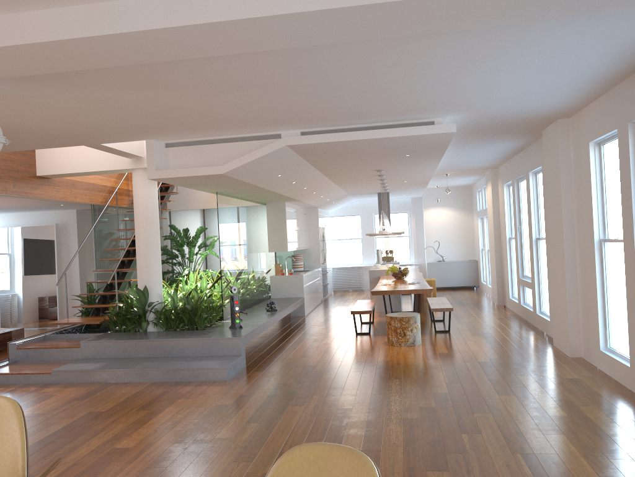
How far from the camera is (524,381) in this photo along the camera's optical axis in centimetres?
536

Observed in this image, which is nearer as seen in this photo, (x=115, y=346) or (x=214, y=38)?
(x=214, y=38)

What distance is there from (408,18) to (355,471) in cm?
224

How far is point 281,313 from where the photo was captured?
8760 mm

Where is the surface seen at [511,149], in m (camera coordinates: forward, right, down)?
(8.40, 2.97, -1.36)

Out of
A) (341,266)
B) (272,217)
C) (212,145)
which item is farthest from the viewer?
(341,266)

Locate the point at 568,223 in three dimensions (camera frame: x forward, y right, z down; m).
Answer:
(6.25, 2.86, -0.17)

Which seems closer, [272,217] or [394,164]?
[394,164]

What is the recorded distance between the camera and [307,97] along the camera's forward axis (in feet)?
15.5

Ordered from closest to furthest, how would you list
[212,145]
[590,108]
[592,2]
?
[592,2], [590,108], [212,145]

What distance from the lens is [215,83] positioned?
4172 mm

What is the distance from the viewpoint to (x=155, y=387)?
231 inches

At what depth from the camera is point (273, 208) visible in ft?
35.9

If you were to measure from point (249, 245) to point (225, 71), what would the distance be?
593 centimetres

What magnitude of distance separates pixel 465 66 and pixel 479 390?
115 inches

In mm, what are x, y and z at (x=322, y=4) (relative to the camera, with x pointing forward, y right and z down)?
(2738, 23, -1163)

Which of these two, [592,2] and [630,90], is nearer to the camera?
[592,2]

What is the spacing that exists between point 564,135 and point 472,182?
7.44 m

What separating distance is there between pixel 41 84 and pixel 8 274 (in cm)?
856

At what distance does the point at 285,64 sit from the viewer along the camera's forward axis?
3804 mm

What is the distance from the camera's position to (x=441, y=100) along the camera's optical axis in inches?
200

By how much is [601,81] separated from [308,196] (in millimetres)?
6538

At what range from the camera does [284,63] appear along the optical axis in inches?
149
